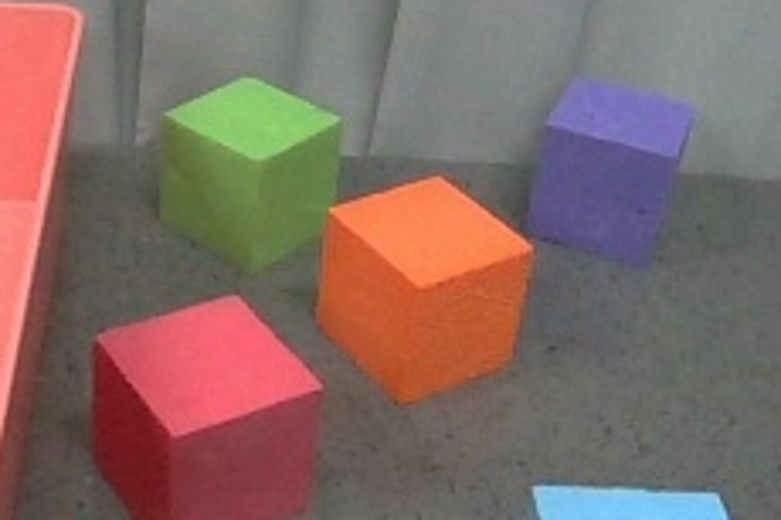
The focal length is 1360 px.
How wide is the purple cube at [612, 144], so I know how far to open the claw? Approx. 61 mm
Farther one, the pink cube at [205, 419] or the purple cube at [612, 144]? The purple cube
